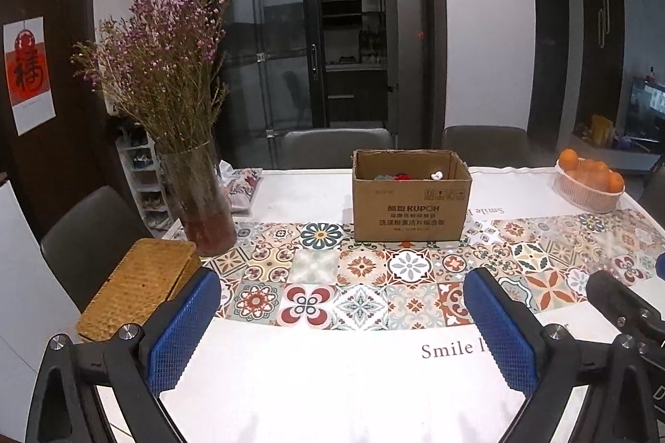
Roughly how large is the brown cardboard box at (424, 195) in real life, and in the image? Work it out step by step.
Physical span: about 22.8 cm
Endpoints: (352, 195), (469, 195)
Span in the image = 469 - 352 = 117 px
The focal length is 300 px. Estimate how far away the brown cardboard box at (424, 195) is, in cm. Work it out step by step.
Depth = focal length * physical span / span in the image = 300 * 22.8 / 117 = 58.5 cm
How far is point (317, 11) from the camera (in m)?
1.470
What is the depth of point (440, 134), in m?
1.686
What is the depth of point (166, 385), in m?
0.062
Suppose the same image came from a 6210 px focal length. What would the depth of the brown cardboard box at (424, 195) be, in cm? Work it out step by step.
Depth = focal length * physical span / span in the image = 6210 * 22.8 / 117 = 1210.2 cm
